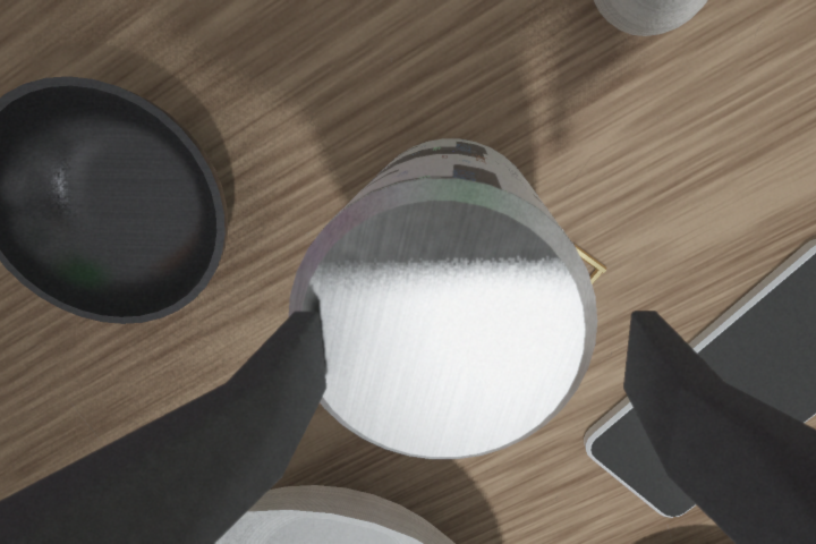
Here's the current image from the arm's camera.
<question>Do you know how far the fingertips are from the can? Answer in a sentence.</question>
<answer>Right now, the can is 0.5 inches from the gripper tips.</answer>
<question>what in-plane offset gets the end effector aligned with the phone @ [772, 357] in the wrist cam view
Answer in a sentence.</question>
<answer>To aim the arm at the phone @ [772, 357], jog it 5.4 inches right and 2.4 inches down.</answer>
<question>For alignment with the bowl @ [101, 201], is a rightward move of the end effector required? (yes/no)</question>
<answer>no</answer>
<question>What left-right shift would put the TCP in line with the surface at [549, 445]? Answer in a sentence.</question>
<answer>The sideways correction needed to align the end effector with the surface at [549, 445] is 1.5 inches right.</answer>
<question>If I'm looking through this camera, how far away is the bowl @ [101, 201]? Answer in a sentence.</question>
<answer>The distance between the lens and the bowl @ [101, 201] is 8.5 inches.</answer>
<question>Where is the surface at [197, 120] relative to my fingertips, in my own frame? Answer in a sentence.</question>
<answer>From the current fingertip position, the surface at [197, 120] is reached by moving 4.4 inches left, 1.7 inches up and 4.4 inches forward.</answer>
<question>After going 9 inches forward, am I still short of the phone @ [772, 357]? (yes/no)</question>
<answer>no</answer>
